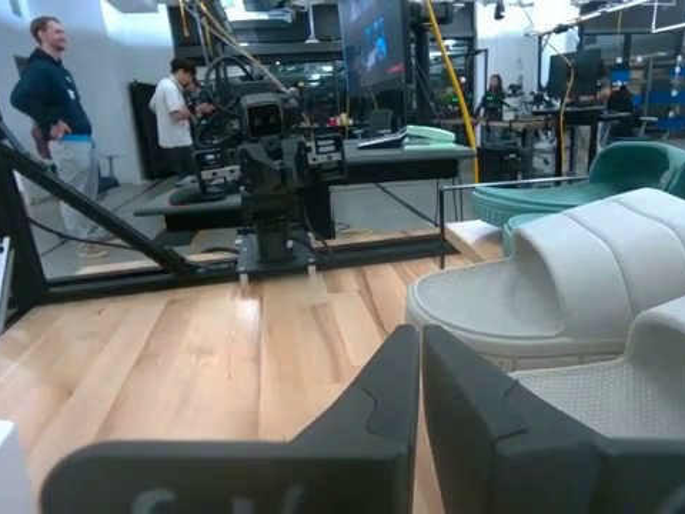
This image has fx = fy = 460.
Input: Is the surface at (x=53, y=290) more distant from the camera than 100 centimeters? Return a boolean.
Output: False
